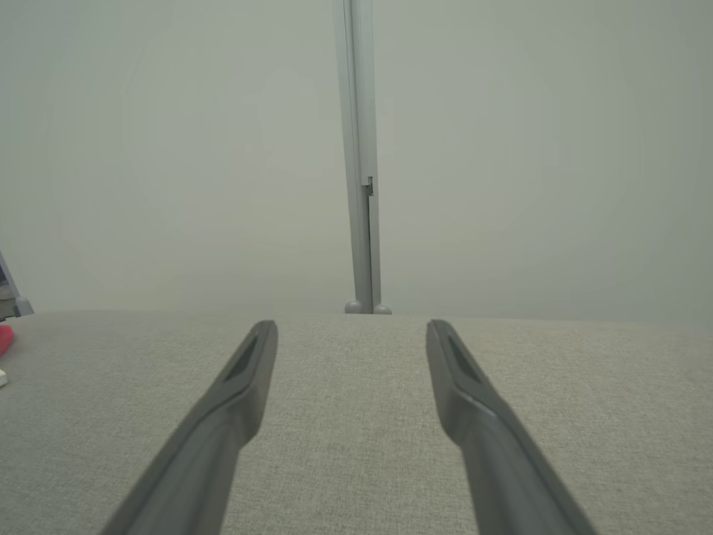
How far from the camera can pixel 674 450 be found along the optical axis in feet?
0.759

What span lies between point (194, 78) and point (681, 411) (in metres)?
0.837

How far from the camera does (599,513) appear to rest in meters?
0.192

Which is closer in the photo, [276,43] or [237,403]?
[237,403]

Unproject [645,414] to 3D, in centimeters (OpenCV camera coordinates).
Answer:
(21.4, 10.9, 26.4)

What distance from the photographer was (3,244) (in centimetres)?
91.1

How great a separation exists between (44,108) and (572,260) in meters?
1.102

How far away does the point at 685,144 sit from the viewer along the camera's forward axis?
569mm

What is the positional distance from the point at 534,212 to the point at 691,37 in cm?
30.9

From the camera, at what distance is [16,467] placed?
0.237 metres

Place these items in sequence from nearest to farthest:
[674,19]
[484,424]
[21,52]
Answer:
[484,424]
[674,19]
[21,52]

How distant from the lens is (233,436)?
0.235 ft

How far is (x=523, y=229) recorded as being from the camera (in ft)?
2.162

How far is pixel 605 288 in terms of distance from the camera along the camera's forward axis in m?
0.661

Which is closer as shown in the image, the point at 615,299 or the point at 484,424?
the point at 484,424

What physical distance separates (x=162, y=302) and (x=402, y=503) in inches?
33.30

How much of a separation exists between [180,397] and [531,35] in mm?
672

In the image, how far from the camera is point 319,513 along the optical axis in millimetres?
197

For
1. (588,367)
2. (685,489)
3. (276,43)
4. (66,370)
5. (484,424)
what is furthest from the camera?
(276,43)

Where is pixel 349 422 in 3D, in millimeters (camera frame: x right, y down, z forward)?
(-5, 115, 264)

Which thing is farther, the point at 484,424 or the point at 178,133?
the point at 178,133

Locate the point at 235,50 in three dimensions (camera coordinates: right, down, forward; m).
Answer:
(-0.216, -0.386, 0.674)

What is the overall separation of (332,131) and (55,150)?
632 millimetres
